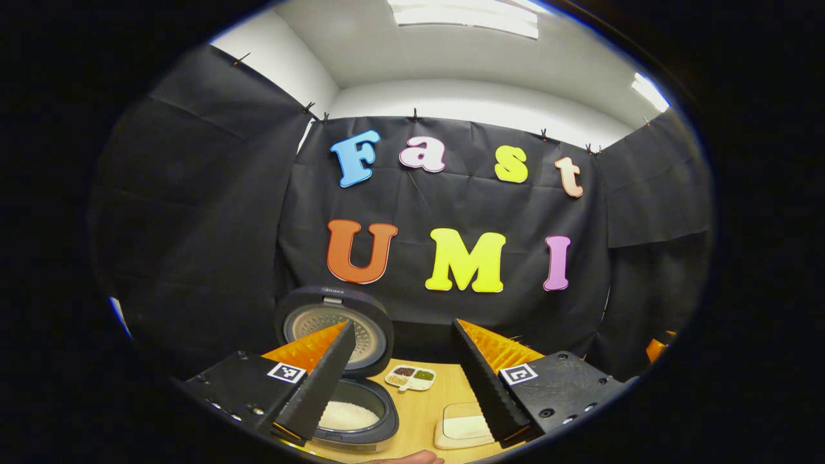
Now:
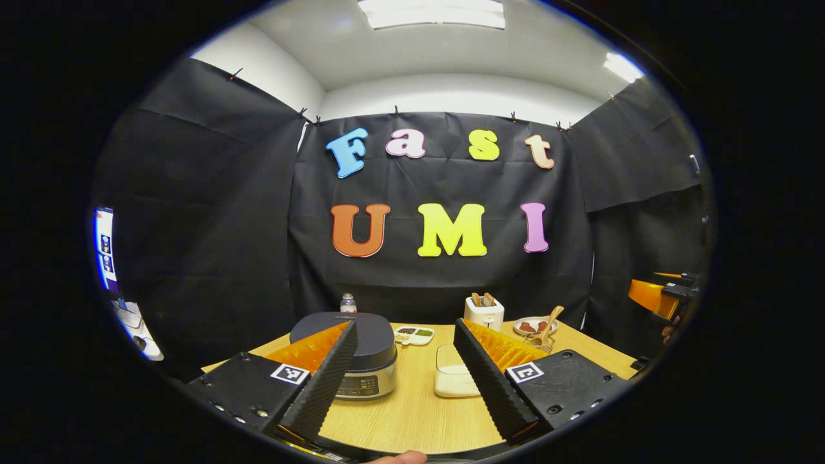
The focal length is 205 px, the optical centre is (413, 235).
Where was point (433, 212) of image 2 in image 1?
[448, 239]
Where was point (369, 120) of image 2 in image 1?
[383, 123]
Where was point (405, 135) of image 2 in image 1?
[422, 144]
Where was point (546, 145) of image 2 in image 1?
[576, 170]
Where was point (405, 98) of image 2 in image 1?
[426, 103]
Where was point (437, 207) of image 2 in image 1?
[452, 234]
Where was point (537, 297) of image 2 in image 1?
[548, 337]
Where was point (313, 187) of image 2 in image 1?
[311, 194]
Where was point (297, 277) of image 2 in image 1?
[283, 296]
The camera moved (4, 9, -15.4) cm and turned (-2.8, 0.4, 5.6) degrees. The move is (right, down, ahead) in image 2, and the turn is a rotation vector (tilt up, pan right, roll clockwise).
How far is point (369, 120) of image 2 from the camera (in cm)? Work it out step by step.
In image 1: (383, 123)
Lens distortion: too large to triangulate
Depth by eye ≈ 108.9 cm
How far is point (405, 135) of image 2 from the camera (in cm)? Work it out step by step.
In image 1: (422, 144)
Lens distortion: too large to triangulate
Depth by eye ≈ 107.2 cm
